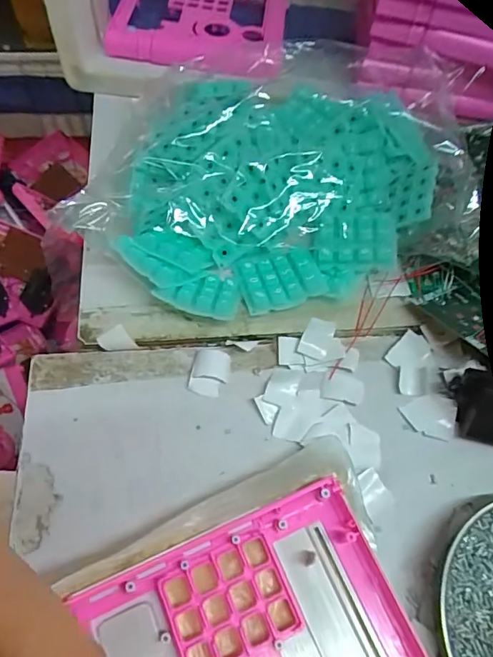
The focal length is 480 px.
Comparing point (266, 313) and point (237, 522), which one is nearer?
point (237, 522)

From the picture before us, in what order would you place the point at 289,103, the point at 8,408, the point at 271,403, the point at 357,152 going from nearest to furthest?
the point at 271,403
the point at 357,152
the point at 289,103
the point at 8,408

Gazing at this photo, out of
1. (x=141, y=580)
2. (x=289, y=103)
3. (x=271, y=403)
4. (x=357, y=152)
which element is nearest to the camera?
(x=141, y=580)

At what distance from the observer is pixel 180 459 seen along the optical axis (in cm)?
30.3

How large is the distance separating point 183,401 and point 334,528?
0.409 ft

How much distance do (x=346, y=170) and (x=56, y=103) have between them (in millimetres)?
768

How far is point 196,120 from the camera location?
366 mm

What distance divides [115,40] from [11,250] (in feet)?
1.269

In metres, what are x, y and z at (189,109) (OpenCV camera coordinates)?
(-0.044, -0.169, 0.368)

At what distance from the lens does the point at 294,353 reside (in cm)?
33.9

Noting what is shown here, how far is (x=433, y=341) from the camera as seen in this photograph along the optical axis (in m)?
0.346

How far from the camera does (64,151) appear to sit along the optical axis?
2.817ft

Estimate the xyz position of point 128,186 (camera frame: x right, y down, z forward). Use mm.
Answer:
(-82, -99, 333)

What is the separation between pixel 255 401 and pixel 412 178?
0.707ft

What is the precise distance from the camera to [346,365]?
0.336 metres

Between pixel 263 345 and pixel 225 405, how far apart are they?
5.1 centimetres

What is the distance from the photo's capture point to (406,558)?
0.285 m

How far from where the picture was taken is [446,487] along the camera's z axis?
12.08 inches

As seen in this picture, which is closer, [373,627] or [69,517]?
[373,627]

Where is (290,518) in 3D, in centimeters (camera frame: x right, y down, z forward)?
(2.4, 10.3, 25.9)

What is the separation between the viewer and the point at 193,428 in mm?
313

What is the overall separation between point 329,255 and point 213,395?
5.20 inches

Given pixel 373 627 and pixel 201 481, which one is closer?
pixel 373 627
